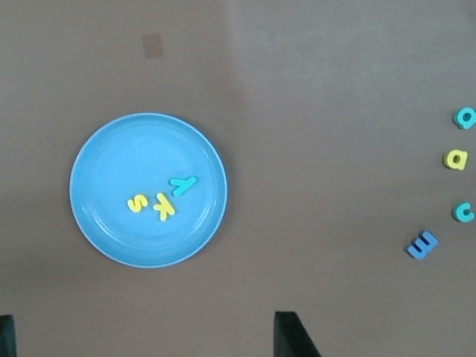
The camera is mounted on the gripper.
### What's the remaining forward stroke to the blue plate at (x=149, y=188)?
0.404 metres ahead.

